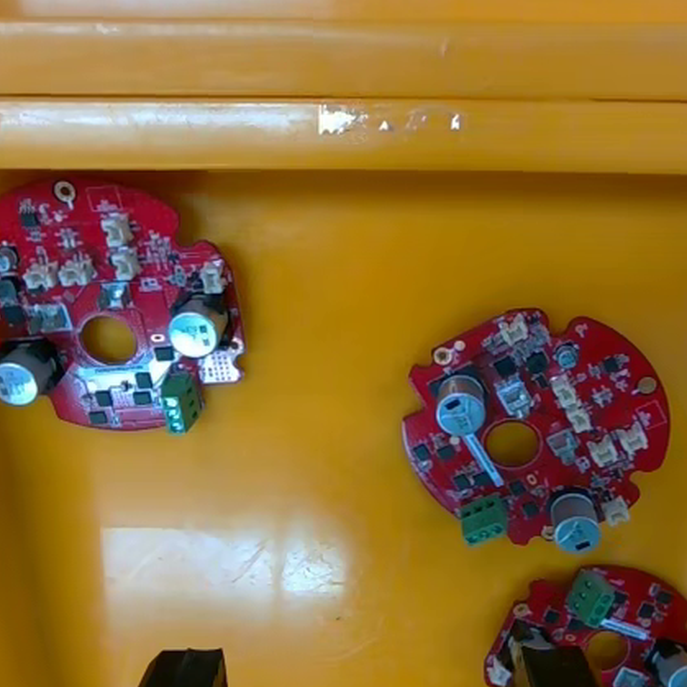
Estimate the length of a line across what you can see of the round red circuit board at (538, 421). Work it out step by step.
True size ~ 9.0 cm
Edges: (407, 450), (664, 394)
Size in pixels = sqrt((664 - 407)**2 + (450 - 394)**2) = 263 px
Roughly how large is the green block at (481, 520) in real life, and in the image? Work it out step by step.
True size ~ 1.7 cm
Edges: (462, 527), (505, 512)
Size in pixels = sqrt((505 - 462)**2 + (527 - 512)**2) = 46 px
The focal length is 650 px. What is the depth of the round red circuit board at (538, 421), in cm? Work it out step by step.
Depth = focal length * true size / size in pixels = 650 * 9.0 / 263 = 22.2 cm
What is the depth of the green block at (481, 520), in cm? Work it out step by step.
Depth = focal length * true size / size in pixels = 650 * 1.7 / 46 = 24.0 cm
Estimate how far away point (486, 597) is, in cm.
26.4
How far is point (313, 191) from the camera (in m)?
0.208
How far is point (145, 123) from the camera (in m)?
0.141
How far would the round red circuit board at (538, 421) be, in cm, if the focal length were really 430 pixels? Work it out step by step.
Depth = focal length * true size / size in pixels = 430 * 9.0 / 263 = 14.7 cm
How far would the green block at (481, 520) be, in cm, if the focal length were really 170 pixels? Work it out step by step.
Depth = focal length * true size / size in pixels = 170 * 1.7 / 46 = 6.3 cm
